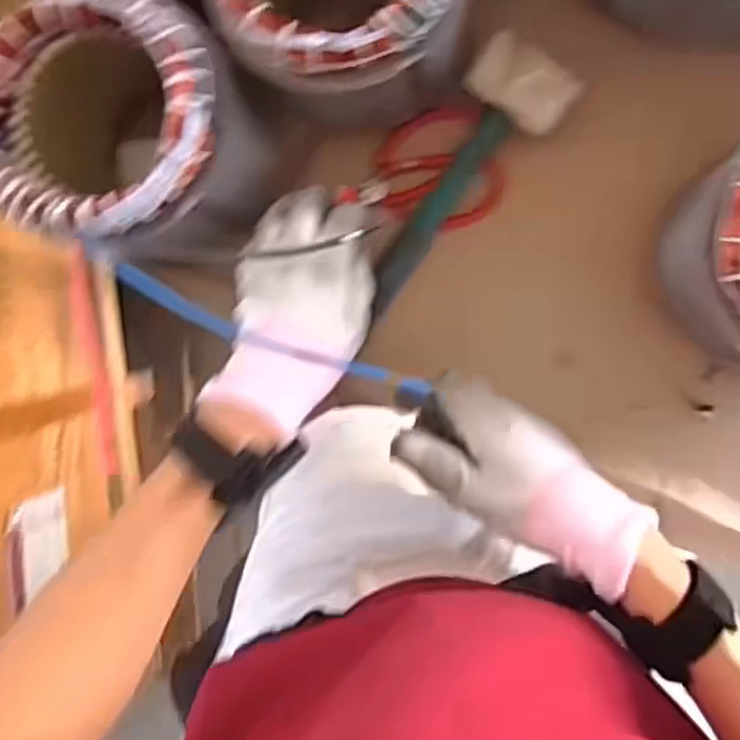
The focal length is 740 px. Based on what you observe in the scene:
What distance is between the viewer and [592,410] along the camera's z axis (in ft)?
1.79

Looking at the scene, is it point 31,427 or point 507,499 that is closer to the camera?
point 507,499

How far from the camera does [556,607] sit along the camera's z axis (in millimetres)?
395

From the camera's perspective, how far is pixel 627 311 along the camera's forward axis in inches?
21.13

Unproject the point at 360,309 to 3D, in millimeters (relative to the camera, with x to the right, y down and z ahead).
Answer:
(-5, -39, 446)

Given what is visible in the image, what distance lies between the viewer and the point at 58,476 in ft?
3.36

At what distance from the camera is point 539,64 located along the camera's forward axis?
0.47 m

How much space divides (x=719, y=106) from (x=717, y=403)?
207mm

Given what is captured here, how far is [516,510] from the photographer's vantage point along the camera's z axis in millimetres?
400

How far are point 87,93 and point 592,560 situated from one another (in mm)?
422

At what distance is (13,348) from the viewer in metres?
0.95

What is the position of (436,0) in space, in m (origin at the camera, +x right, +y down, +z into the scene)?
(0.036, -0.200, 0.372)

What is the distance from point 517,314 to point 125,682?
0.34 m

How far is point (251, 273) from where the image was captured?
0.46 m

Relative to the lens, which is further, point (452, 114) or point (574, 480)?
point (452, 114)

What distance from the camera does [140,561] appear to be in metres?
0.38

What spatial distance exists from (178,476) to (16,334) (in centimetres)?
67.8

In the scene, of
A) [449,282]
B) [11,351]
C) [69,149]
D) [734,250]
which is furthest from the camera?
[11,351]

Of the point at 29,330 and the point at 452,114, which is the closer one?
the point at 452,114

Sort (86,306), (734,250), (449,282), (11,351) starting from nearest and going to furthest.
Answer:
1. (734,250)
2. (449,282)
3. (11,351)
4. (86,306)

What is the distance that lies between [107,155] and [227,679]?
35.3cm

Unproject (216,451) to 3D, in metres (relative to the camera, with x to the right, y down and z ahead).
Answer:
(-0.077, 0.038, 0.393)

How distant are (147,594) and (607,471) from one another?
319 millimetres
